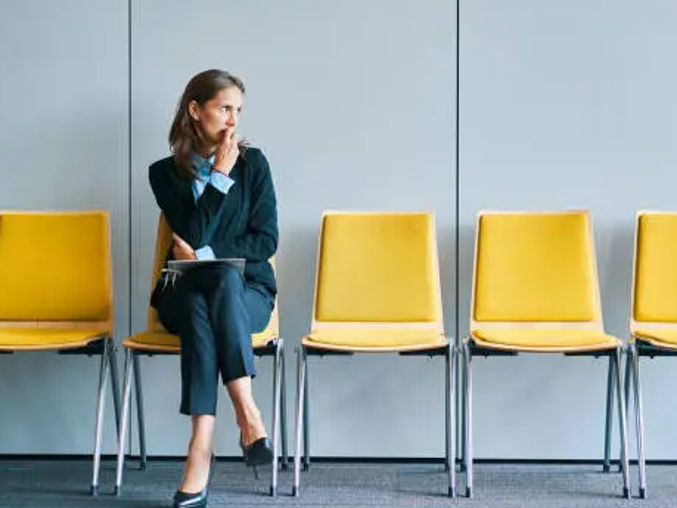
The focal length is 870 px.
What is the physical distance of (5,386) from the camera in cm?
369

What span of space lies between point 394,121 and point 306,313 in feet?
2.86

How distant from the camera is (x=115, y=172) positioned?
3.65m

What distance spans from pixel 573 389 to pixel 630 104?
3.89 feet

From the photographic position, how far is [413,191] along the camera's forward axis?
3.56 meters

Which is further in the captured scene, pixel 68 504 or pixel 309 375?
pixel 309 375

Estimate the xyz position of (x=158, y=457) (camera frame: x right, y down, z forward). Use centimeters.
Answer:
(-74, 84, 363)

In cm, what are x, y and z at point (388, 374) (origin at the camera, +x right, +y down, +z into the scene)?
(21, 50, 358)

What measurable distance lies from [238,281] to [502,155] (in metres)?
1.28

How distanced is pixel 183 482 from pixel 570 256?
1657 mm

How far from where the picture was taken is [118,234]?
3657 millimetres

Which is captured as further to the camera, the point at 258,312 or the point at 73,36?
the point at 73,36

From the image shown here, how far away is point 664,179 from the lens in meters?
3.49

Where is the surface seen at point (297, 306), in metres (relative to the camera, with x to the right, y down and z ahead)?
(-0.17, 0.22, 3.60)

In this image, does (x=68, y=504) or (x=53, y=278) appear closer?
(x=68, y=504)

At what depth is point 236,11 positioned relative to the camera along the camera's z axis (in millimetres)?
3592

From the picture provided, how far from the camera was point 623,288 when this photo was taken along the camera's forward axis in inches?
138

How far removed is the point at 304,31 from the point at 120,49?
77cm

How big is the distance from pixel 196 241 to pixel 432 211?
0.97 meters

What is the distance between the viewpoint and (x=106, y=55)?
143 inches

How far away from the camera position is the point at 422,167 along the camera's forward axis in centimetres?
355
